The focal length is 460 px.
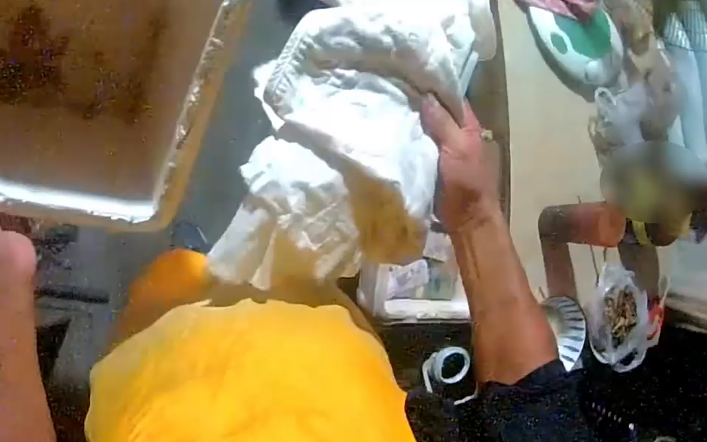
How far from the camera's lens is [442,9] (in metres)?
0.409

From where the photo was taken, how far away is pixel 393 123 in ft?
1.378

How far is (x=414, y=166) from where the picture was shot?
425mm

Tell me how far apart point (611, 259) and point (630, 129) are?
26.0cm

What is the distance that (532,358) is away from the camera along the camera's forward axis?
409 mm

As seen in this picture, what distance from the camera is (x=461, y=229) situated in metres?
0.444

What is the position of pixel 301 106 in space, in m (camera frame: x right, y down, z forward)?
(-0.045, -0.102, 0.398)

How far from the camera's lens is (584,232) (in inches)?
33.14

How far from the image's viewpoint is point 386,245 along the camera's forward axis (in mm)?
476

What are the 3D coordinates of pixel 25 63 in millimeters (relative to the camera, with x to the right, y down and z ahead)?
(-374, -178, 405)

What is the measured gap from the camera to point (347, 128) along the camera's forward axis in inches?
15.87

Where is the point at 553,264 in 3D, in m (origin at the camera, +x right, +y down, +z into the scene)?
(0.392, 0.090, 0.828)

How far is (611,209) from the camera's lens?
841 mm
